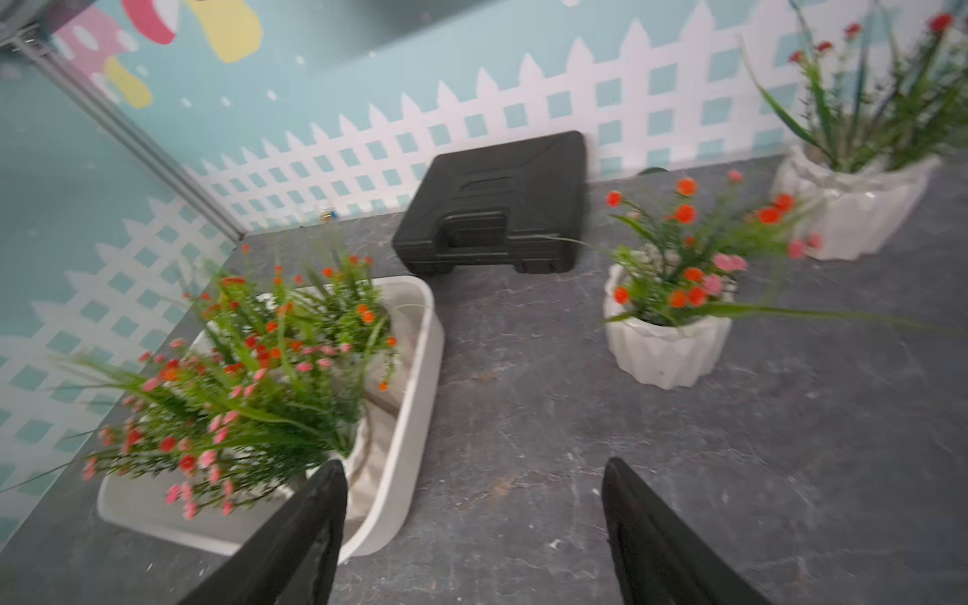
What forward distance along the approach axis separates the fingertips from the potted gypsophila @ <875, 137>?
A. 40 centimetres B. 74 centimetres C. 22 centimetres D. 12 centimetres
C
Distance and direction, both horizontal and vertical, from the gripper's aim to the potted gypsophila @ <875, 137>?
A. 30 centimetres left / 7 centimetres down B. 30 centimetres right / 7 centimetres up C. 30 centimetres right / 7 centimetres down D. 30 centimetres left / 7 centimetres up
B
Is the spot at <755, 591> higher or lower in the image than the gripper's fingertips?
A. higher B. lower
B
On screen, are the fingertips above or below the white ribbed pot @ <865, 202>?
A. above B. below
B
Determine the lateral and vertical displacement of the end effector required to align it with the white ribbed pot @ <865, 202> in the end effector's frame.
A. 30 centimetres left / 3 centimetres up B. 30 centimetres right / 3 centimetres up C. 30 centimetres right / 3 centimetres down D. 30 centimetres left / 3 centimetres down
B
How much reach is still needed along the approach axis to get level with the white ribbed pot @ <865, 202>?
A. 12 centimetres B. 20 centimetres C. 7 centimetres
B
